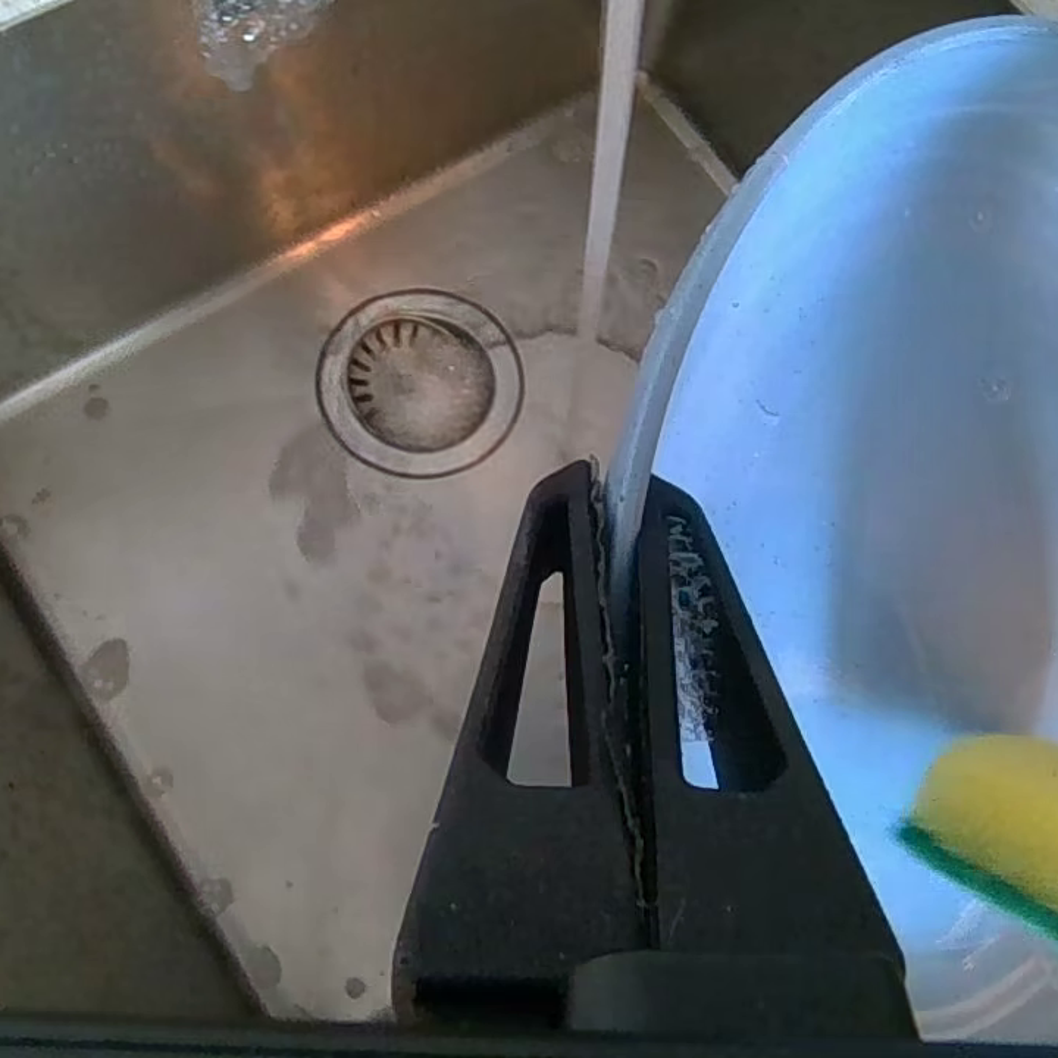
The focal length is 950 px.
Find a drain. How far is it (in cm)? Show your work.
Location: (418, 369)
Opposite edges: (318, 383), (522, 383)
Apparent span = 522 − 318 = 204 px
Actual span ≈ 11.6 cm
Distance from the camera = focal length × actual span ÷ apparent span = 950 × 11.6 ÷ 204 = 54.0 cm
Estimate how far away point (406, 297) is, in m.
0.558
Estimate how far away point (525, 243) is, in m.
0.573
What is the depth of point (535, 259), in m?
0.571
